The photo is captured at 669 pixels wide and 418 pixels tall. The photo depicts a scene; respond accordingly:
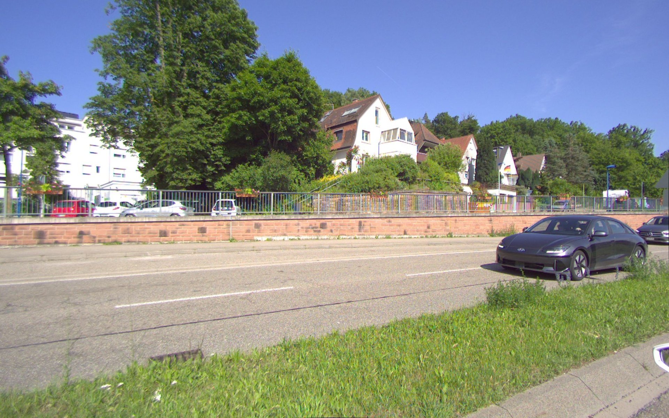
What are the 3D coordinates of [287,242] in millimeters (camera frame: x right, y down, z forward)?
(-1931, 1181, 13479)

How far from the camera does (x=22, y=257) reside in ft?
30.8

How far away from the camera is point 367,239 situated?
15166 millimetres

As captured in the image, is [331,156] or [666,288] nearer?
[666,288]

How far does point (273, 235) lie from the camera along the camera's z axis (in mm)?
15716

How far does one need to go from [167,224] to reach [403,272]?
1007 centimetres

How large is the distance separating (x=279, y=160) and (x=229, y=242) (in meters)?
11.1

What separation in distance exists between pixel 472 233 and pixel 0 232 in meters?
20.5

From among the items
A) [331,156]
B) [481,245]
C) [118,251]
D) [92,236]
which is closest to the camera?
[118,251]

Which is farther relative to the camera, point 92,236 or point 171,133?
point 171,133

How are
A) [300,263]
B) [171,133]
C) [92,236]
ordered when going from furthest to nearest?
[171,133]
[92,236]
[300,263]

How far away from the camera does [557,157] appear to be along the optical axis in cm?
7001

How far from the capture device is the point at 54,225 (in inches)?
470

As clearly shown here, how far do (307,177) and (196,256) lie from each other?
21052mm

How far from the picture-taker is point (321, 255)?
11018 millimetres

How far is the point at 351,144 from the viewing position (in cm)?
2858

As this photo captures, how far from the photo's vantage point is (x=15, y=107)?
12.4 meters

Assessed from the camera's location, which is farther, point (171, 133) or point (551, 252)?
point (171, 133)

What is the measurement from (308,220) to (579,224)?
1071 cm

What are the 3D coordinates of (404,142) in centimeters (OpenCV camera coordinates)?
(704, -701, 3608)

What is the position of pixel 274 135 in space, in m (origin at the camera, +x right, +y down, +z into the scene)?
(-5.41, -6.33, 29.79)

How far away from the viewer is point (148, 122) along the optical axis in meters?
28.8

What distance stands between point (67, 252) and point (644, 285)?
13728mm
